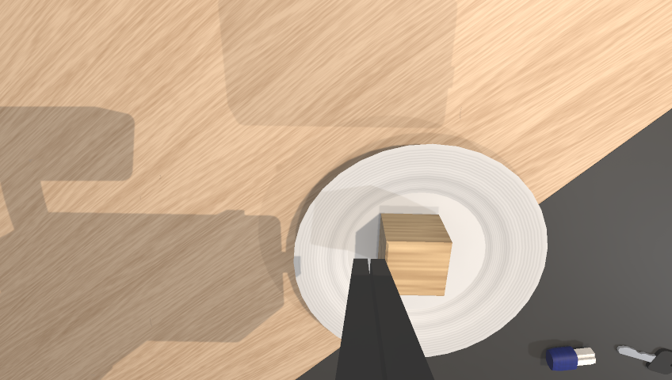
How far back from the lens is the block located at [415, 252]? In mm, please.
250
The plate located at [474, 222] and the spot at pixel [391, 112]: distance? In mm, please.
100
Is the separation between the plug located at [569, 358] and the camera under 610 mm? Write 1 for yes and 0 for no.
1
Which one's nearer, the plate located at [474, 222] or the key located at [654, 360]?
plate
